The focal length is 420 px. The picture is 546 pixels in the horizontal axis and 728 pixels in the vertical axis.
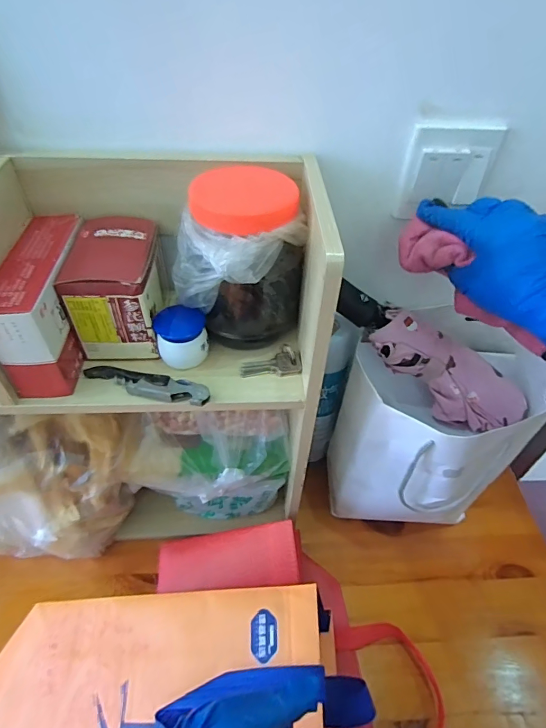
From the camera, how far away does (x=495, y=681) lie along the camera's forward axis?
487mm

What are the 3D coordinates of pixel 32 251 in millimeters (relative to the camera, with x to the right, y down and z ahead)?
(-207, -97, 360)

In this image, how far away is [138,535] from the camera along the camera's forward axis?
585 mm

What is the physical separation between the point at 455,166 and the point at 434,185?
0.90 inches

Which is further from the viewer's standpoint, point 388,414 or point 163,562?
point 163,562

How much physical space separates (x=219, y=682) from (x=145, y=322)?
12.81 inches

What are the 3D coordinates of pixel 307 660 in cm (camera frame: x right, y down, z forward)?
(3.0, 25.7, 36.3)

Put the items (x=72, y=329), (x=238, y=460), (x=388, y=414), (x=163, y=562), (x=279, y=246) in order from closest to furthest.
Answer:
(x=279, y=246), (x=72, y=329), (x=388, y=414), (x=238, y=460), (x=163, y=562)

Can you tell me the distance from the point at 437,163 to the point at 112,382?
1.179 ft

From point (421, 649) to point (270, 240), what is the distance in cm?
50.5

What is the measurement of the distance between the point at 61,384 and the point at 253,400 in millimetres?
165

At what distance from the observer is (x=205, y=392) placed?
1.204 feet

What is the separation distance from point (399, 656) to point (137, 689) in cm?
30.0

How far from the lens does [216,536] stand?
1.771ft

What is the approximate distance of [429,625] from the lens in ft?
1.70

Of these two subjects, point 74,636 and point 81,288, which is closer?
point 81,288

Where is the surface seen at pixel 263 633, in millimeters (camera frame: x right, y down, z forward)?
(-9, 248, 386)

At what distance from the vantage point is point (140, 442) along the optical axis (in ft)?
1.56

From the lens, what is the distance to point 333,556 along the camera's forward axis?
0.57 m

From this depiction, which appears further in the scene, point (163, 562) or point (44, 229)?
point (163, 562)

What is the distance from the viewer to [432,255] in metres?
0.37

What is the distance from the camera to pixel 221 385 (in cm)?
38.6

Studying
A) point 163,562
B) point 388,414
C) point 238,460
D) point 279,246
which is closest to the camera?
point 279,246
